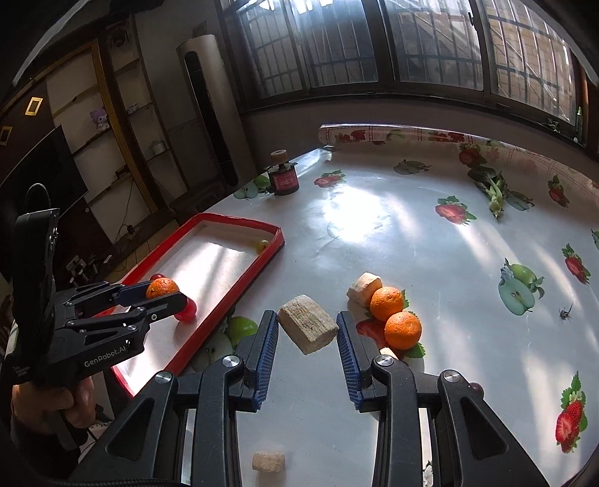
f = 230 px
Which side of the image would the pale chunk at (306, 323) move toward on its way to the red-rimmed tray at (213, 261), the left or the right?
Left
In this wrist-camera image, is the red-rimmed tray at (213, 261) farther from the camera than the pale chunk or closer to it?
Farther
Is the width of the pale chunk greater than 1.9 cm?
Yes
